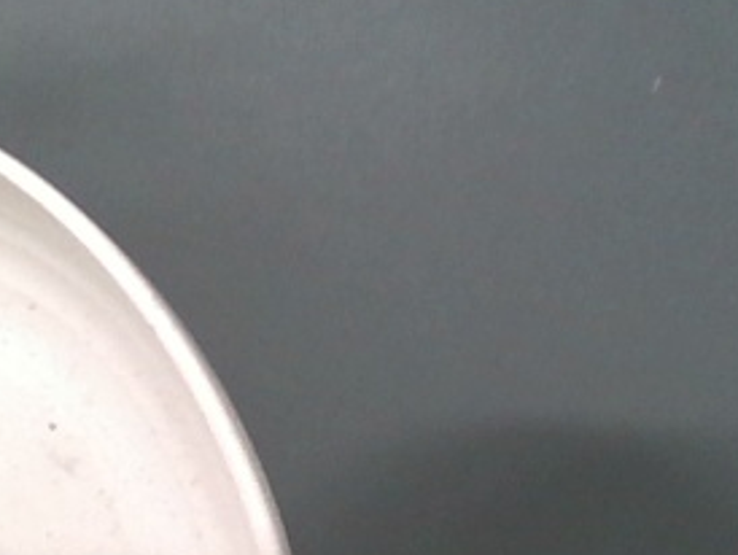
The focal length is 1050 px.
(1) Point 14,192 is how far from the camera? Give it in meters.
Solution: 0.172 meters
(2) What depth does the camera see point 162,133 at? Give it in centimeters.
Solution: 41.0 centimeters
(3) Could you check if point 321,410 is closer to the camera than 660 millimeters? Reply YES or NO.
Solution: YES
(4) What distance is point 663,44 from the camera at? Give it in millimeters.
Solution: 348 millimeters
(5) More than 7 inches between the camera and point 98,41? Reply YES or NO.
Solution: YES
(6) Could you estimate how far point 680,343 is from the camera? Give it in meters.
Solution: 0.343 meters
